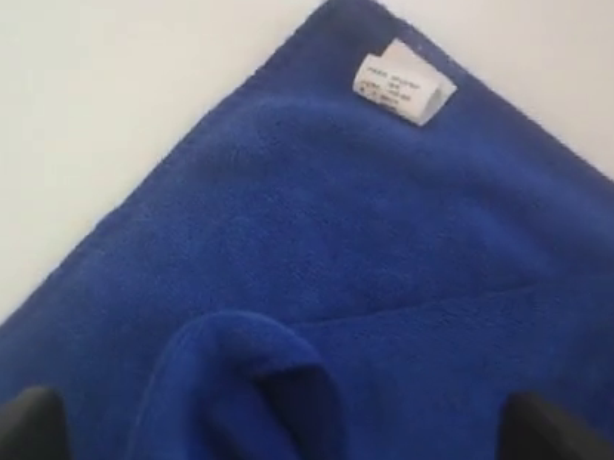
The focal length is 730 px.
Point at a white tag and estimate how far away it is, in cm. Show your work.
Location: (404, 82)
Edges: (365, 56), (436, 110)
Span in pixels = sqrt((436 - 365)**2 + (110 - 56)**2) = 89 px
Real span ~ 3.0 cm
Distance from the camera = focal length * real span / span in pixels = 730 * 3.0 / 89 = 24.6 cm
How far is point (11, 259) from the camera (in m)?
0.240
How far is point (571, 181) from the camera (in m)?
0.213
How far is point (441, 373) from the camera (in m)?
0.204
